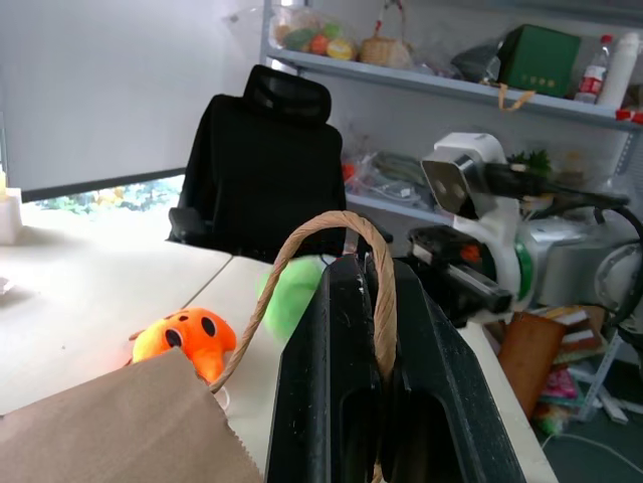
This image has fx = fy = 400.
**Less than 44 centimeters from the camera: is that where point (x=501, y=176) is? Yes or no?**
Yes

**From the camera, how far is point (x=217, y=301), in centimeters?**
Roughly 53 centimeters

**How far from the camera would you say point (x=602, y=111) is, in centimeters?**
Roughly 120 centimeters

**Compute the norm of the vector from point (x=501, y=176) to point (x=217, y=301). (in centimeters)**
Roughly 40 centimeters

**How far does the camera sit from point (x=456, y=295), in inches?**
Roughly 9 inches

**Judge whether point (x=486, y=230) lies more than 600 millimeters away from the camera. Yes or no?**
No

